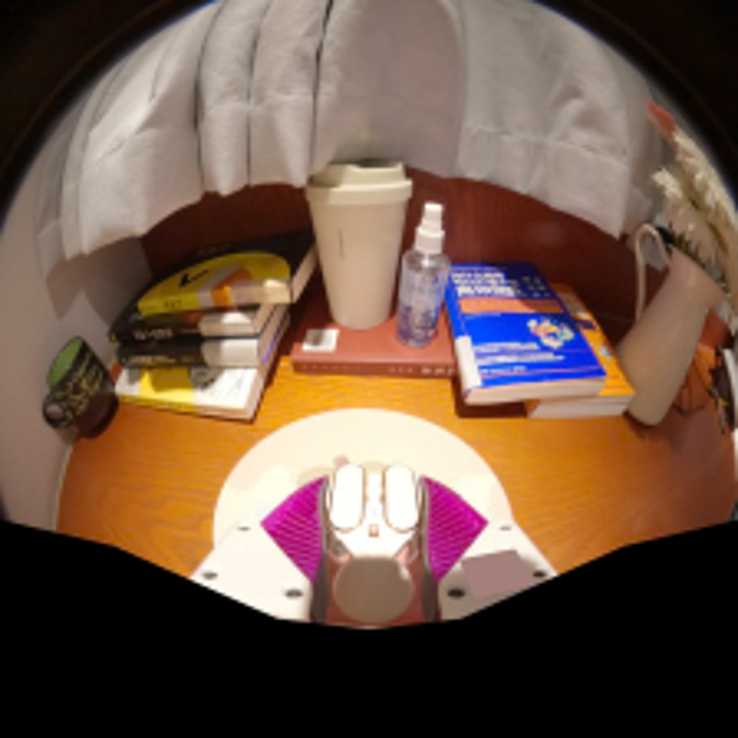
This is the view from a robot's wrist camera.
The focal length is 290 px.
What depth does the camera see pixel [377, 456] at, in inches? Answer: Its depth is about 8.8 in.
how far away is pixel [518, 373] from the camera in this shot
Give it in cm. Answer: Close to 22.0 cm.
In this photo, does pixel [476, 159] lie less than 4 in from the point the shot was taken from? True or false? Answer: false
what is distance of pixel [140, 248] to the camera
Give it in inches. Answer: 13.0 in or so.
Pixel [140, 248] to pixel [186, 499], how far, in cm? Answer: Somewhere around 41.3 cm.
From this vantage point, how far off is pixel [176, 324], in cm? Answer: Depth: 24.1 cm.
